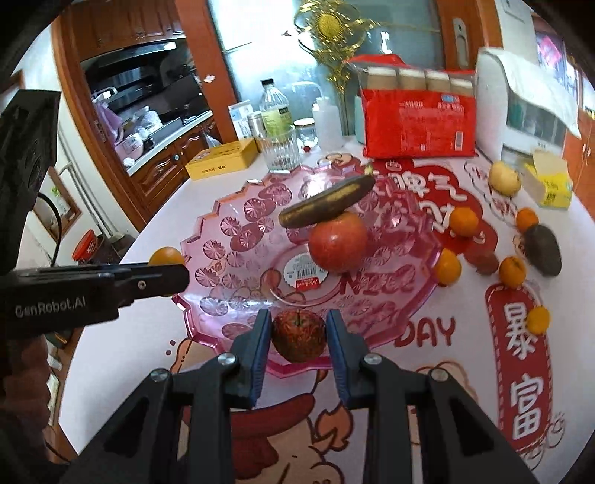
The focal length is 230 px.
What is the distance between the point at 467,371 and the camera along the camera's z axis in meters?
0.151

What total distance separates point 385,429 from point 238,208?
0.988 feet

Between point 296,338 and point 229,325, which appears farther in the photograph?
point 229,325

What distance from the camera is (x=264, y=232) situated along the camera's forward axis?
31.1 centimetres

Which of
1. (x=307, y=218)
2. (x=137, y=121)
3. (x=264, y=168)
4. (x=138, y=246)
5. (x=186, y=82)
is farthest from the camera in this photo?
(x=186, y=82)

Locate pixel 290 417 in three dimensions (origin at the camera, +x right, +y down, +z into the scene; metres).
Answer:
(-0.007, 0.144, 0.166)

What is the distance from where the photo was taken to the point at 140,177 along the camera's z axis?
1.048 m

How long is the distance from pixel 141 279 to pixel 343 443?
0.638 feet

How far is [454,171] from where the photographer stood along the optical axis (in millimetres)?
358

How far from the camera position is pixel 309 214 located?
23.4 cm

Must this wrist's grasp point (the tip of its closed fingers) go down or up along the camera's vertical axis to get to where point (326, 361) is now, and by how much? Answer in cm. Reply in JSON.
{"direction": "down", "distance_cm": 3.0}

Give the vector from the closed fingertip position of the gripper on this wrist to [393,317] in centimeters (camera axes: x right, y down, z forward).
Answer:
(6.7, 0.6, 1.9)

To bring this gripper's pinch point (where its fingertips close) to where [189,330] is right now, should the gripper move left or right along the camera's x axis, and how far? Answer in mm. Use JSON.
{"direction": "left", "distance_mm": 92}

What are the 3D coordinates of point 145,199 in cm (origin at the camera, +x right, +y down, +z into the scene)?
(-88.9, -33.0, 107.6)

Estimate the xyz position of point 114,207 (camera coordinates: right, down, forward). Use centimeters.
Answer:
(-105.4, -28.1, 96.7)

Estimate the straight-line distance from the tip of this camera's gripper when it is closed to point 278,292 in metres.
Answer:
0.132

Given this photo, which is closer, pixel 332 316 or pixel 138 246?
pixel 332 316

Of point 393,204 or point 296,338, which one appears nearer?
point 296,338

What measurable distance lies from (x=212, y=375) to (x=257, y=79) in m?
0.695

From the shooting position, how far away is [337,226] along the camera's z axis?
222 mm

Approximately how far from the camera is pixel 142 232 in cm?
43.9

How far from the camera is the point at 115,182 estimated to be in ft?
2.757

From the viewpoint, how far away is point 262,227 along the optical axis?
1.020 feet

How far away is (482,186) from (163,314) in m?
0.587

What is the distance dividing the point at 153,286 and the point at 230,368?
0.072 meters

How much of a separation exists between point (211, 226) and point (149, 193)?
1.215 meters

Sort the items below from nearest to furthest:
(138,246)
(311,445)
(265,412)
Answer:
1. (311,445)
2. (265,412)
3. (138,246)
